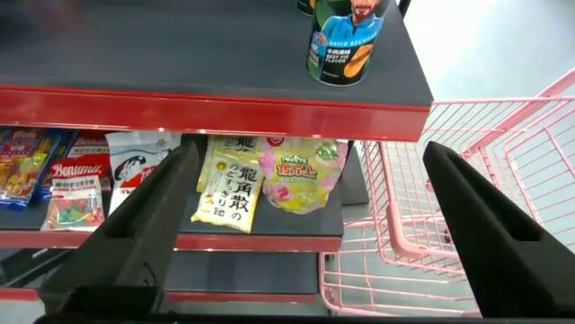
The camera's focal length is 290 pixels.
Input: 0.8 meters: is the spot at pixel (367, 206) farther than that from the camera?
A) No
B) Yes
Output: B
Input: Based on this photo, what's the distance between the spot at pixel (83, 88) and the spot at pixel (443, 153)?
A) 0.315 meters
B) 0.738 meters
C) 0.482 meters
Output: A
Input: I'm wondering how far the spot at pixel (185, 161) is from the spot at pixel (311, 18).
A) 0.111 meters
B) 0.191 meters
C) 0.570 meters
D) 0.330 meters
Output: D
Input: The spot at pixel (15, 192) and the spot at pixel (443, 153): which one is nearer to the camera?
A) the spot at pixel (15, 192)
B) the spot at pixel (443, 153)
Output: B
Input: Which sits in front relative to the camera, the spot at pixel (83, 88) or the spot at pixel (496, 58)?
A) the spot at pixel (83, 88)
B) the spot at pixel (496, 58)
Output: A
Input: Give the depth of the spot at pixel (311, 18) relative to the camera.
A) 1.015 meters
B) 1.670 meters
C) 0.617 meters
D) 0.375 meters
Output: D
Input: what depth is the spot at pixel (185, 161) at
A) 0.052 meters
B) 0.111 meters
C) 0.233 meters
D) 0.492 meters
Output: B
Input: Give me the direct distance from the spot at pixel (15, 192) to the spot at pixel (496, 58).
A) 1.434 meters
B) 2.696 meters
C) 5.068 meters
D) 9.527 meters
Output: B
